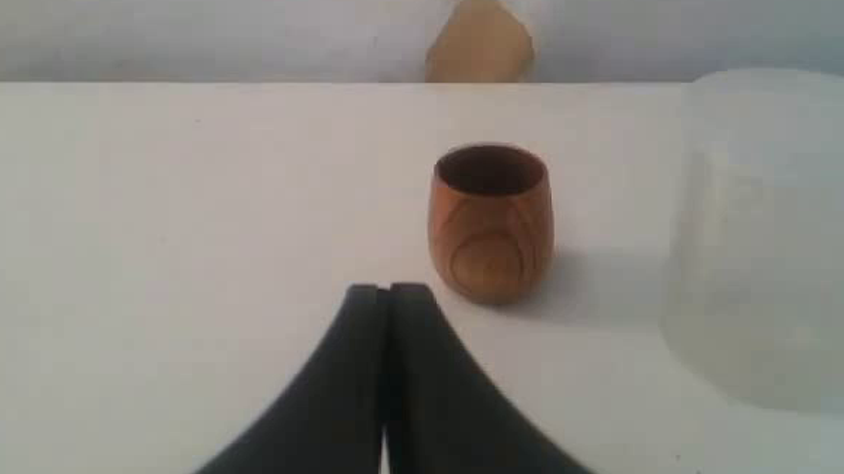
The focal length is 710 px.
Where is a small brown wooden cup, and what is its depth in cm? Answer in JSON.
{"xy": [489, 229], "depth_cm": 39.9}
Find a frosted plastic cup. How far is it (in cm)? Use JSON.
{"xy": [754, 294], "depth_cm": 33.6}
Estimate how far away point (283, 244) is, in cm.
49.3
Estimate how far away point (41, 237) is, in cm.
51.5
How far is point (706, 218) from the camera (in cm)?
34.2
